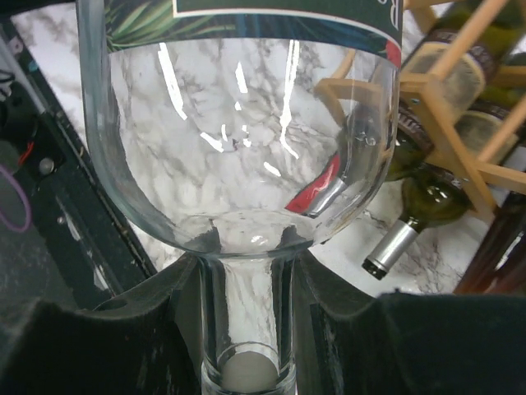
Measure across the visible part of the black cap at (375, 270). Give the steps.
Physical size ~ 2.6 cm
Endpoints: (363, 263), (384, 276)
Apparent size = sqrt((384 - 363)**2 + (276 - 263)**2) = 25 px
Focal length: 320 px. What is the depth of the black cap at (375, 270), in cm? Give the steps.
Distance = focal length * physical size / apparent size = 320 * 2.6 / 25 = 33.3 cm
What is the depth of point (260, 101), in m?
0.066
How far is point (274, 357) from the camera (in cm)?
10.5
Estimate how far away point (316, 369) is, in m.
0.065
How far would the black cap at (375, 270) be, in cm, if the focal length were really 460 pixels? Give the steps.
Distance = focal length * physical size / apparent size = 460 * 2.6 / 25 = 47.8 cm
